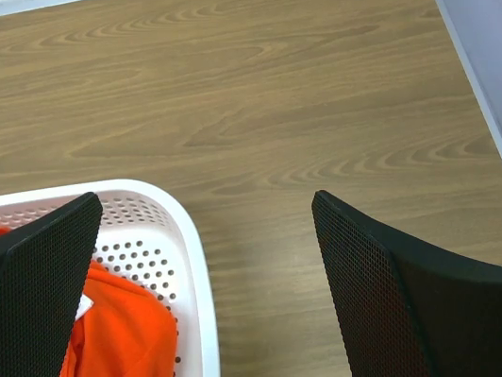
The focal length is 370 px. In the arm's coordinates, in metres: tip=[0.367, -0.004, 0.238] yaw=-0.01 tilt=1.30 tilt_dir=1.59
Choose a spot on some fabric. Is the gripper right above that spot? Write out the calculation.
Fabric: at (125, 338)
Spot straight below the gripper: (245, 269)
Error right in the picture ≈ -0.094 m
Error up in the picture ≈ -0.057 m
Picture right, in the arm's axes = (cos(yaw), sin(yaw)) = (cos(-0.01), sin(-0.01)) = (1.000, -0.010)
Picture up, in the arm's axes = (-sin(yaw), cos(yaw)) = (0.010, 1.000)
Move = error right × picture right + error up × picture up = -0.094 × (1.000, -0.010) + (-0.057) × (0.010, 1.000) = (-0.095, -0.056) m
Goal = tip + move = (0.367, -0.004) + (-0.095, -0.056) = (0.272, -0.060) m
Distance to move = √((-0.095)² + (-0.056)²) = 0.110 m
Lined up (within 0.02 m)? 0.110 ≥ 0.02, so no
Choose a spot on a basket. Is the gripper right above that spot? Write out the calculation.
Basket: at (147, 242)
Spot straight below the gripper: (245, 269)
Error right in the picture ≈ -0.095 m
Error up in the picture ≈ 0.028 m
Picture right, in the arm's axes = (cos(yaw), sin(yaw)) = (cos(-0.01), sin(-0.01)) = (1.000, -0.010)
Picture up, in the arm's axes = (-sin(yaw), cos(yaw)) = (0.010, 1.000)
Move = error right × picture right + error up × picture up = -0.095 × (1.000, -0.010) + 0.028 × (0.010, 1.000) = (-0.095, 0.029) m
Goal = tip + move = (0.367, -0.004) + (-0.095, 0.029) = (0.272, 0.025) m
Distance to move = √((-0.095)² + 0.029²) = 0.099 m
Lined up (within 0.02 m)? 0.099 ≥ 0.02, so no
